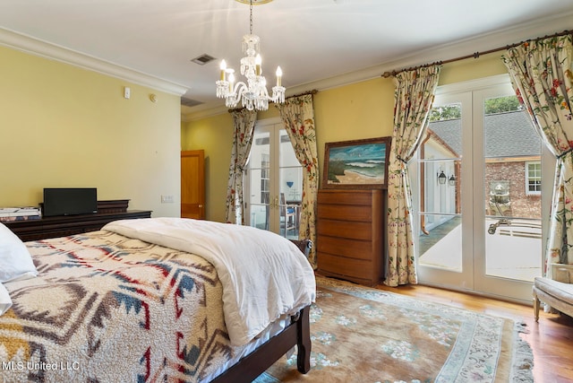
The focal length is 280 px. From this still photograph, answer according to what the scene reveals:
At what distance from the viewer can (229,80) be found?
7.44ft

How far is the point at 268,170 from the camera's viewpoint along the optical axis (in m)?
4.78

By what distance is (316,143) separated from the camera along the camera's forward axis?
13.5 ft

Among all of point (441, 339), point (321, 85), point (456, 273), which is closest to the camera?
point (441, 339)

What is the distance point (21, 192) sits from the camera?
9.45 ft

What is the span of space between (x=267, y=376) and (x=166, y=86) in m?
3.88

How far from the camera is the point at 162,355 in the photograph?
3.23 feet

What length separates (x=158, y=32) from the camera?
2773 millimetres

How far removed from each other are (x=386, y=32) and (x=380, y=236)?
221cm

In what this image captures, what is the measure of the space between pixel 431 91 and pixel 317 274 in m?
2.59

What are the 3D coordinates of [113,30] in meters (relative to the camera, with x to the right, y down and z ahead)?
(-1.68, -1.56, 2.74)

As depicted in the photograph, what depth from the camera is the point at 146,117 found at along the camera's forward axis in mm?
3900

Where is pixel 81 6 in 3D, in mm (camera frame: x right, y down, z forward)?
(-1733, -1555, 2379)

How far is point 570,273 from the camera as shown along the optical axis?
237cm

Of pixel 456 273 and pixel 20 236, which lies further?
pixel 456 273

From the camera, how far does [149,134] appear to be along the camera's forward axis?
3.95 m

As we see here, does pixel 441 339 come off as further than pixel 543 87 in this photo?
No

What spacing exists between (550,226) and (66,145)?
5.03m

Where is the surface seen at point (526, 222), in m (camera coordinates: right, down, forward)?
(2.40, 0.31, 2.81)

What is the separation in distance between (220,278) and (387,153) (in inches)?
112

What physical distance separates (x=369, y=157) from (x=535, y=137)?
5.35ft

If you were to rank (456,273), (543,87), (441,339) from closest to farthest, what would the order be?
1. (441,339)
2. (543,87)
3. (456,273)
